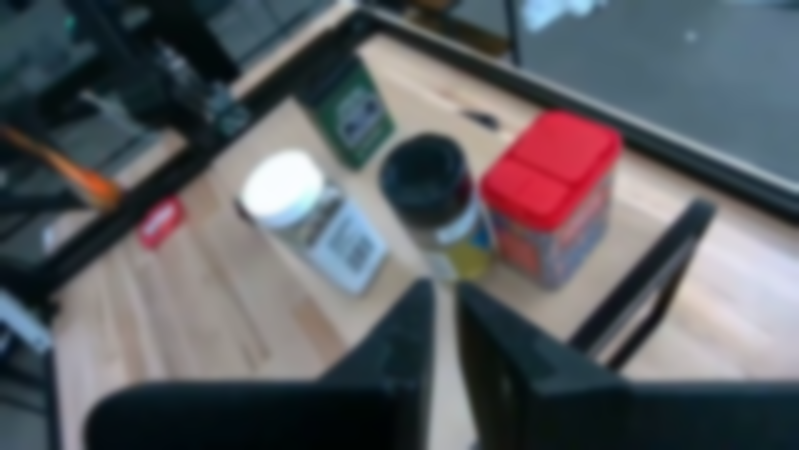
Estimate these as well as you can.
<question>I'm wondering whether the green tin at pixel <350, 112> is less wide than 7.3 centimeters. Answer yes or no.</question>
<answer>yes</answer>
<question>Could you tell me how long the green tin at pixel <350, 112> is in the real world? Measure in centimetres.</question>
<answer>about 8.6 centimeters</answer>
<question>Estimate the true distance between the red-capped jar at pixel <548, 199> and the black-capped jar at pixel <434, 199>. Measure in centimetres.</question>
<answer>about 5.4 centimeters</answer>
